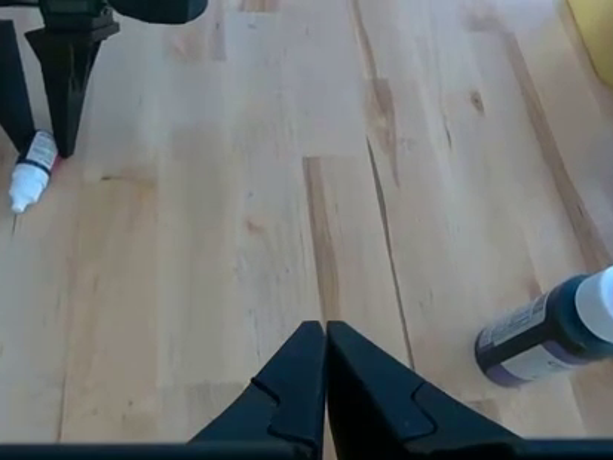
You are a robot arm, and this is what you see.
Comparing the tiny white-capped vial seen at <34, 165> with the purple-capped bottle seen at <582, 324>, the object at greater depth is the tiny white-capped vial.
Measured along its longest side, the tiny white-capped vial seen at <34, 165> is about 2.0 in.
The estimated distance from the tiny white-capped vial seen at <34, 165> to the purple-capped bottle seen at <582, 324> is 11.0 in.
